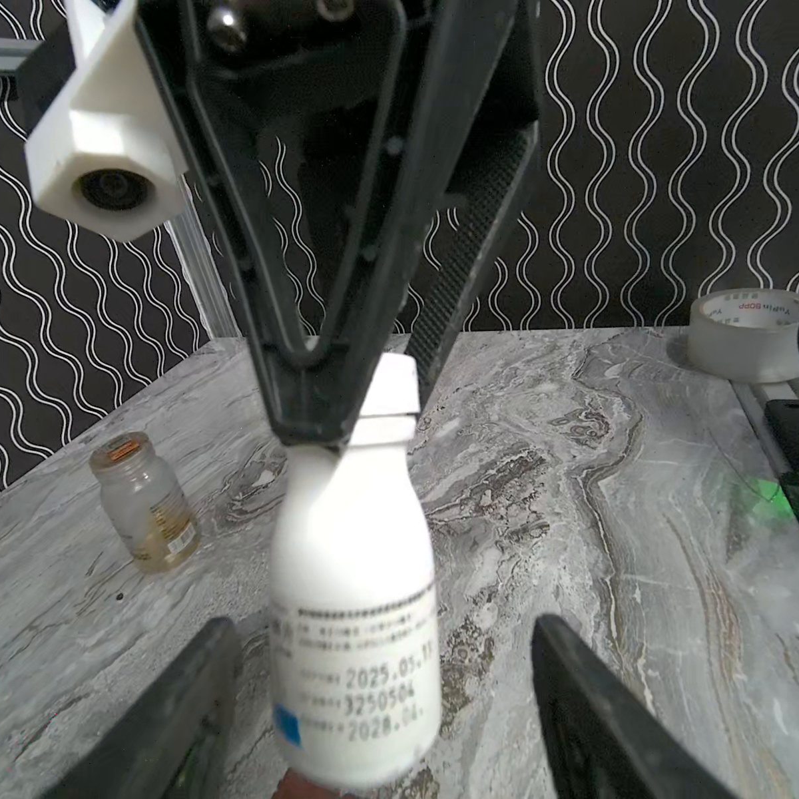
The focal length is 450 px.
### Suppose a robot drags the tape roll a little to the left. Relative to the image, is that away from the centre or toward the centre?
Toward the centre.

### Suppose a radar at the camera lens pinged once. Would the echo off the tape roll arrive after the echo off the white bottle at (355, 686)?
Yes.

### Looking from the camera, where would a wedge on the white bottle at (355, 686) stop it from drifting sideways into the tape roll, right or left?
Right.

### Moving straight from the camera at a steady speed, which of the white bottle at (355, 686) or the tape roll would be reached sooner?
The white bottle.

